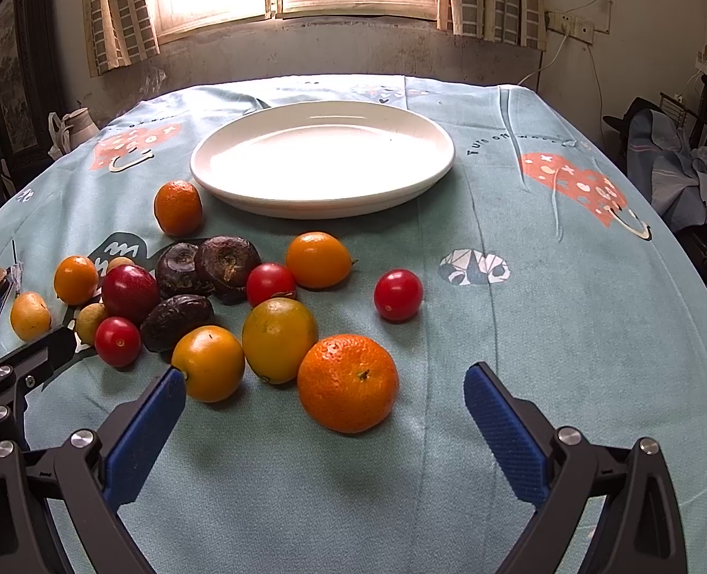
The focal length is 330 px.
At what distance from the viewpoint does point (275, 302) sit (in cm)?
16.0

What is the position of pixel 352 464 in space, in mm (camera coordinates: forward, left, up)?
(134, -1, -80)

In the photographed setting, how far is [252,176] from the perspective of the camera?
0.30m

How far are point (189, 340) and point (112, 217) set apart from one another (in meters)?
0.23

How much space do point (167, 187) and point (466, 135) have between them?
0.33 meters

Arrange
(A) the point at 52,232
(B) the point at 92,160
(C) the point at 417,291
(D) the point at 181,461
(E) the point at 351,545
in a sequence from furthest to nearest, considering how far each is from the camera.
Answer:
(B) the point at 92,160 → (A) the point at 52,232 → (C) the point at 417,291 → (D) the point at 181,461 → (E) the point at 351,545

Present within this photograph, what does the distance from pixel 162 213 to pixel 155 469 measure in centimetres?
19.0

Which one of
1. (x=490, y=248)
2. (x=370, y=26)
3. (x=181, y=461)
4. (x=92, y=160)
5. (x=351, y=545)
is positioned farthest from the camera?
(x=370, y=26)

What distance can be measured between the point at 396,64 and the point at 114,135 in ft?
2.99

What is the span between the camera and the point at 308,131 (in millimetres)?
371

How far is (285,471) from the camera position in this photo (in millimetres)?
132

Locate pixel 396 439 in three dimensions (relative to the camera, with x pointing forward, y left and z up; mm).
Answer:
(141, -21, -70)

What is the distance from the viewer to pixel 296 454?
0.452 feet

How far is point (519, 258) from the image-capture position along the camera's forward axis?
0.21 m

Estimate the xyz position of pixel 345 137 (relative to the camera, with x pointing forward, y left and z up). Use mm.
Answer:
(360, 7, 174)

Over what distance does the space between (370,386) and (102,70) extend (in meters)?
1.33

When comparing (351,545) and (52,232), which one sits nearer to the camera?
(351,545)

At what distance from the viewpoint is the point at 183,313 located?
15.5 centimetres

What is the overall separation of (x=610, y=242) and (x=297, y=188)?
0.28m

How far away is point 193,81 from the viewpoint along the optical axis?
99.0 centimetres

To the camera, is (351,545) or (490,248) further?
(490,248)

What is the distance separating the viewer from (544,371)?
154 millimetres

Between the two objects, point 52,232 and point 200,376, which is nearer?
point 200,376
